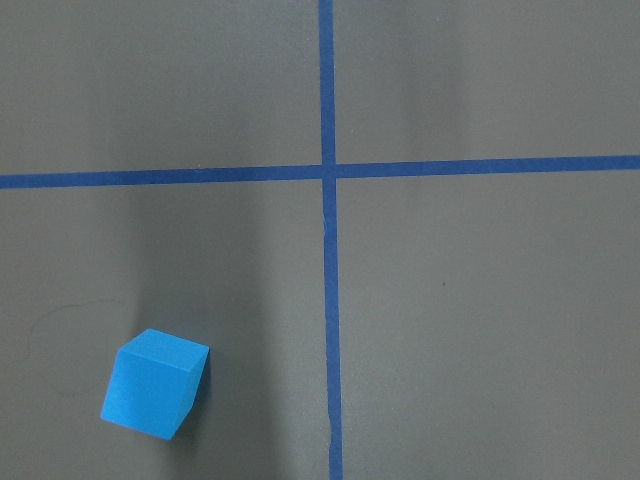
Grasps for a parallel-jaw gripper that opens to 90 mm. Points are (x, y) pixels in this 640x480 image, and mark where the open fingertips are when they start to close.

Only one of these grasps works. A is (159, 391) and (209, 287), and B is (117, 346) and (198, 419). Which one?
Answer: B

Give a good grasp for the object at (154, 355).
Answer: [[99, 373], [223, 384]]

